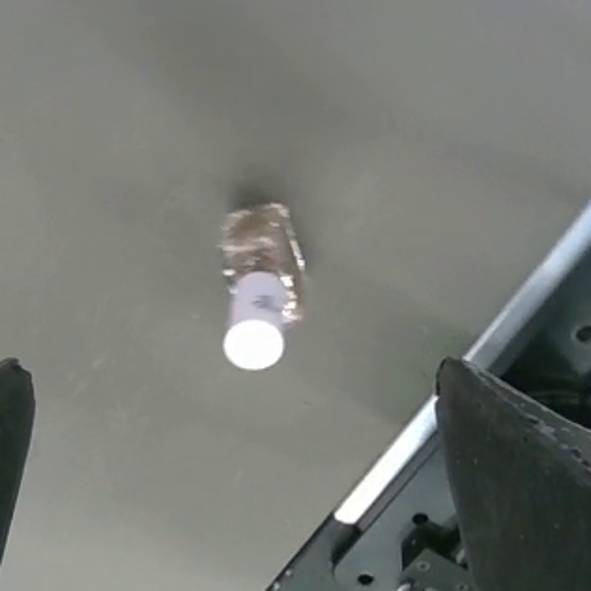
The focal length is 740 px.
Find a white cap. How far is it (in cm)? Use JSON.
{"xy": [255, 341], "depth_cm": 20.0}
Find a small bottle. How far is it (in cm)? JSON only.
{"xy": [262, 257], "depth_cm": 22.8}
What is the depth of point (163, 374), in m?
0.288
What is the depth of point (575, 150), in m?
0.238
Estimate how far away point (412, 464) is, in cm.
29.1
